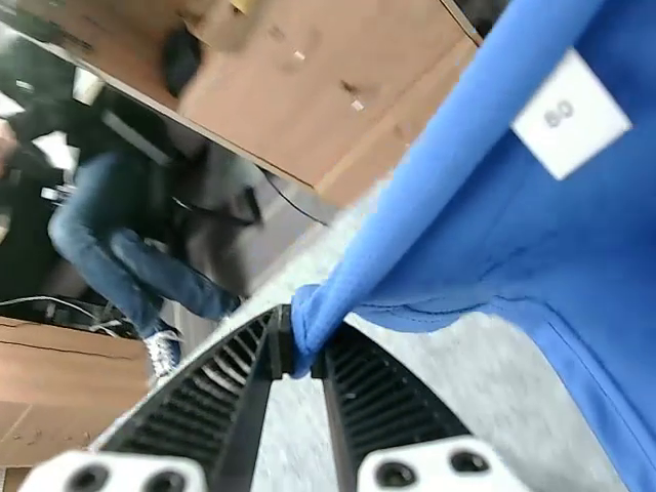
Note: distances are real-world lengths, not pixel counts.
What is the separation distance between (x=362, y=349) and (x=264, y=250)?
1542 mm

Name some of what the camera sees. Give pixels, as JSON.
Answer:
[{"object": "blue shirt", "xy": [492, 227]}]

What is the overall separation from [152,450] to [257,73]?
1.05 meters

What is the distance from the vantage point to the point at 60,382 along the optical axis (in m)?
1.81

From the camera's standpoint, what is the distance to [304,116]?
1.16m

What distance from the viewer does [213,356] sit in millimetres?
107

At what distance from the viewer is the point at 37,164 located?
63.88 inches

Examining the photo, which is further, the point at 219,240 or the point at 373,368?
the point at 219,240

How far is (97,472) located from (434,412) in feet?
0.19

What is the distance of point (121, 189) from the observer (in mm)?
1572

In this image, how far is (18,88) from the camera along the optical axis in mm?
1431

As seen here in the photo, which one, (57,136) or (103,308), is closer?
(57,136)

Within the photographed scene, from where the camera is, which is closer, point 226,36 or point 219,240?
point 226,36

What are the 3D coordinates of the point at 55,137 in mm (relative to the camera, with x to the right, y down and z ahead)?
(-856, -338, 1546)

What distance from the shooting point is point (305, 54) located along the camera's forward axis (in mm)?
1038

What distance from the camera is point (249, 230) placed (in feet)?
5.72

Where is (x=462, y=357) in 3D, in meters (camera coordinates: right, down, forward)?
(0.074, 0.059, 0.236)

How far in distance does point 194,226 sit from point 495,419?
6.431 feet
